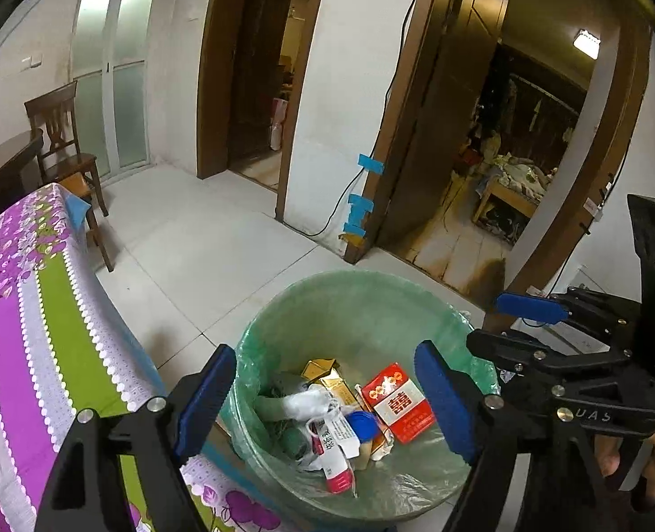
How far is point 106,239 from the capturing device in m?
1.187

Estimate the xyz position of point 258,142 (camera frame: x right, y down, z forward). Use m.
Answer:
(-0.612, -1.115, 2.238)

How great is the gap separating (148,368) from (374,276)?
0.266 metres

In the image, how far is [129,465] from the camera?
93 mm

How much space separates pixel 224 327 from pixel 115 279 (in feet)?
2.076

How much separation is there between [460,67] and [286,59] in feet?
6.008

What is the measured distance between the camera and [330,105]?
42.08 inches

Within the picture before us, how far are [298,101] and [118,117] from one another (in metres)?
1.520

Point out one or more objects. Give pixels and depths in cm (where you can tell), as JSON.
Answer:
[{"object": "table", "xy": [33, 323]}, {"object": "white tube", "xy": [336, 448], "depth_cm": 22.6}, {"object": "bin", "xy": [279, 305], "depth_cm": 25.4}]

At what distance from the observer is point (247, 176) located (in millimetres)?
1956

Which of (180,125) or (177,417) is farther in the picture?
(180,125)

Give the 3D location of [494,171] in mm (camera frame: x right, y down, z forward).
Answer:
(1467, -852, 2006)

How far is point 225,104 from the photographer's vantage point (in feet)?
5.321

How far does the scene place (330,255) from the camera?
1.465 m

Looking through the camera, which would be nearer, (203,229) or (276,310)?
(276,310)

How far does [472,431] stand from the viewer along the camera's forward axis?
0.060 metres

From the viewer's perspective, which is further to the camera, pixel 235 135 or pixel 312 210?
pixel 235 135

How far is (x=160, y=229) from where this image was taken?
1343 mm
